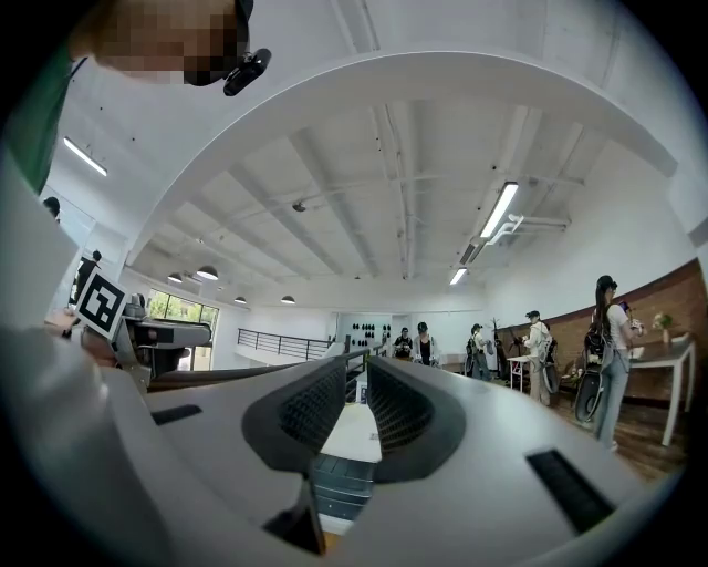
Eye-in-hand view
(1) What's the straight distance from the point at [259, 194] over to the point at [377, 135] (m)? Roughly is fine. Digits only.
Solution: 2.63
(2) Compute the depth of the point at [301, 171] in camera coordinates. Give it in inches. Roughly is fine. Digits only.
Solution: 97
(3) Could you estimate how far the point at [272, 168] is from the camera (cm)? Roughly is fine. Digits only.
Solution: 243
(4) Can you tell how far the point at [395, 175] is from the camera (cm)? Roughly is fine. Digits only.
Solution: 235
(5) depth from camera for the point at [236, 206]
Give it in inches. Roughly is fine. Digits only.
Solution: 130
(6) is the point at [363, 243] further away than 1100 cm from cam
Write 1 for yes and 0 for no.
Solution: 0
